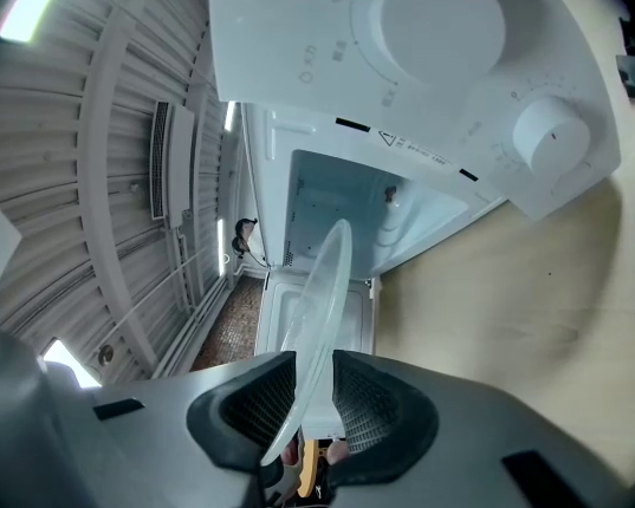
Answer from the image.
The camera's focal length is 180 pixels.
the spot at pixel (209, 110) range from camera	246 centimeters
more distant of the spot at pixel (459, 163) / the spot at pixel (228, 219)	the spot at pixel (228, 219)
the spot at pixel (161, 350) camera distance	219 centimeters
distance from camera to the spot at pixel (199, 299)	324 centimeters
range to the spot at pixel (208, 230)	371 centimeters
depth reading for the spot at pixel (208, 117)	253 centimeters
est. distance the spot at pixel (208, 117) to the spot at pixel (228, 219)	219 centimeters
est. distance the spot at pixel (209, 110) to the spot at pixel (459, 163)	403 centimeters
